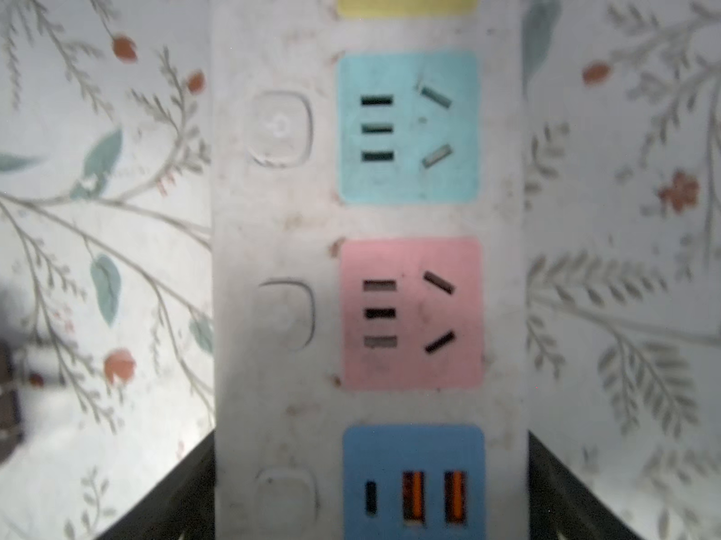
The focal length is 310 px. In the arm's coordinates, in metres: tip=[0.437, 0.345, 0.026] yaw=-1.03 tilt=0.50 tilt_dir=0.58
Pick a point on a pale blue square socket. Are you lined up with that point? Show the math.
Pale blue square socket: pixel (408, 97)
Spot straight below the gripper: (369, 439)
Gap right in the image ~ 0.009 m
Gap up in the image ~ 0.087 m
Image right, in the arm's axes = (cos(yaw), sin(yaw)) = (cos(-1.03), sin(-1.03)) = (0.515, -0.857)
Image up, in the arm's axes = (-sin(yaw), cos(yaw)) = (0.857, 0.515)
Move = gap right * image right + gap up * image up = 0.009 * (0.515, -0.857) + 0.087 * (0.857, 0.515) = (0.079, 0.037) m
Goal = tip + move = (0.437, 0.345) + (0.079, 0.037) = (0.516, 0.382) m
Length of the move = sqrt(0.079**2 + 0.037**2) = 0.087 m
Lined up (within 0.02 m)? 0.087 >= 0.02, so no
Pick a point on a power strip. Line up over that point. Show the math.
Power strip: pixel (369, 293)
Spot straight below the gripper: (369, 439)
Gap right in the image ~ -0.001 m
Gap up in the image ~ 0.044 m
Image right, in the arm's axes = (cos(yaw), sin(yaw)) = (cos(-1.03), sin(-1.03)) = (0.515, -0.857)
Image up, in the arm's axes = (-sin(yaw), cos(yaw)) = (0.857, 0.515)
Move = gap right * image right + gap up * image up = -0.001 * (0.515, -0.857) + 0.044 * (0.857, 0.515) = (0.037, 0.024) m
Goal = tip + move = (0.437, 0.345) + (0.037, 0.024) = (0.474, 0.369) m
Length of the move = sqrt(0.037**2 + 0.024**2) = 0.044 m
Already lined up (within 0.02 m)? 0.044 >= 0.02, so no
